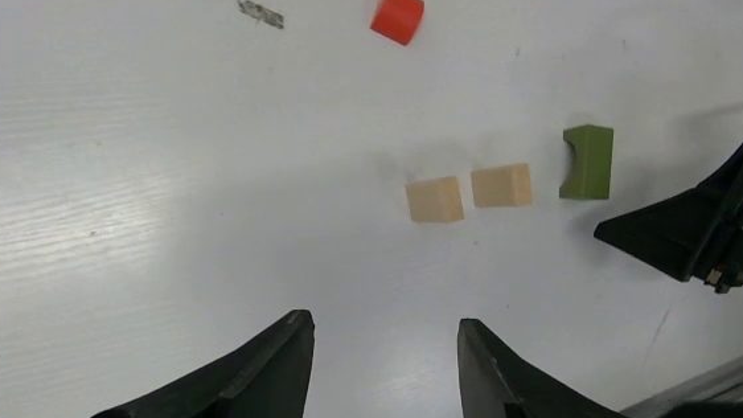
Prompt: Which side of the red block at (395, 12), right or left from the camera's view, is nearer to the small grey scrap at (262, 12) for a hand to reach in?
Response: left

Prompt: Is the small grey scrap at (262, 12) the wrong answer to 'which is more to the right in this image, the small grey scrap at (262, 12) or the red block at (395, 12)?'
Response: yes

